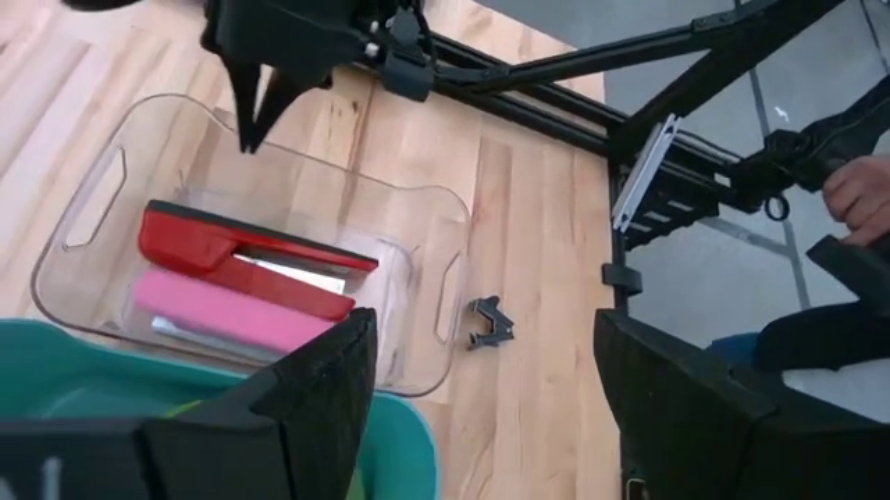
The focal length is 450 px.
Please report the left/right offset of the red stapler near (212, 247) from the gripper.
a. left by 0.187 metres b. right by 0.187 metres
a

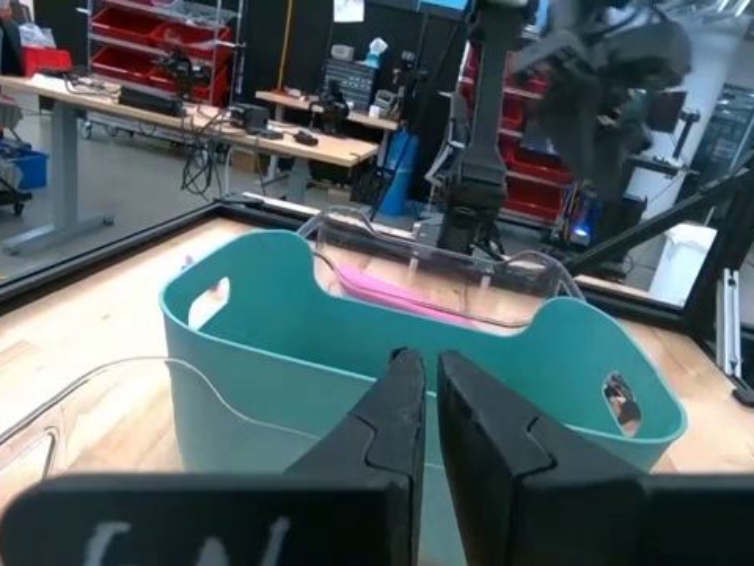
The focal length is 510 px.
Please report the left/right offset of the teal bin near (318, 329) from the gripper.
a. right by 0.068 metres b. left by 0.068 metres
b

